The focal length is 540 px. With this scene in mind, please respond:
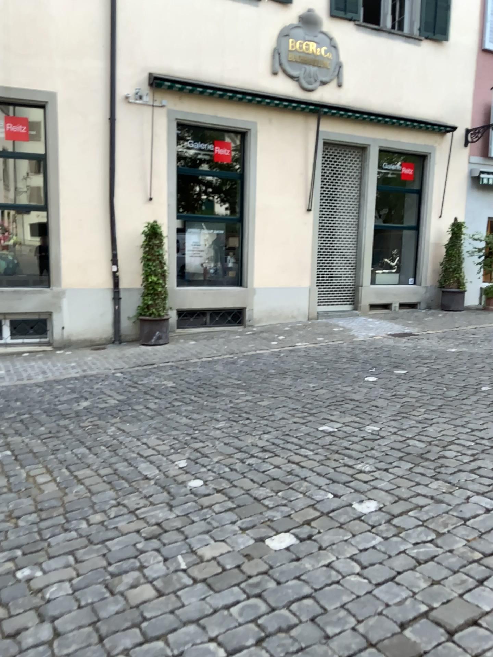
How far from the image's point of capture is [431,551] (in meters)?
2.51

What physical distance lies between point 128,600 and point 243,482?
4.18 ft

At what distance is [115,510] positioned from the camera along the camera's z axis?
3170 millimetres

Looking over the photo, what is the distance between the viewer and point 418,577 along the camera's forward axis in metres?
2.32

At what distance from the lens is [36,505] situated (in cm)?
331

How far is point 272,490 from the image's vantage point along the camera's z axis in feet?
10.8

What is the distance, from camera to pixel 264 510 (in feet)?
9.95

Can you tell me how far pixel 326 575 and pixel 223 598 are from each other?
46cm

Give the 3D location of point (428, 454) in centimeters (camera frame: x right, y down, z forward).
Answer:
(125, 88, 375)

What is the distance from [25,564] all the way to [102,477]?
3.61 feet

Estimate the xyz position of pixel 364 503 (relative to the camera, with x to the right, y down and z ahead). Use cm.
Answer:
(66, 99, 304)

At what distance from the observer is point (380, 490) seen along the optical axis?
3205 millimetres

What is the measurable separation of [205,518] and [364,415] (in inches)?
85.8

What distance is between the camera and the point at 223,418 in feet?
16.3

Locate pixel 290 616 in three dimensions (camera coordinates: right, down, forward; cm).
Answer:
(17, 113, 212)

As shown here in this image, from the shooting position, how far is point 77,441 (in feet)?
14.9
